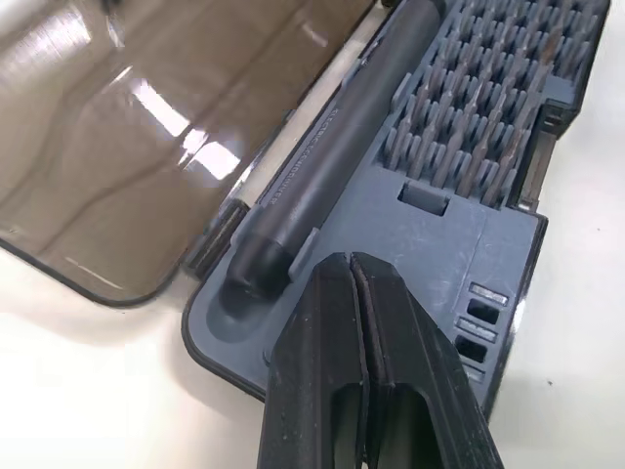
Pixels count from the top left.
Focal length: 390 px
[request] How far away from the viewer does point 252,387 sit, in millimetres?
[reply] 96 millimetres
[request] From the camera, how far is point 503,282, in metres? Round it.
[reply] 0.10 metres
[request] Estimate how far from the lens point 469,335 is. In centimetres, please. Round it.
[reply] 9 centimetres
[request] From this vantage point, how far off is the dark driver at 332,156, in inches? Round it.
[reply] 4 inches
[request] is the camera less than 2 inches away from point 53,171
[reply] No
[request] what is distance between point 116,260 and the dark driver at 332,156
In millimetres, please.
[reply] 75 millimetres
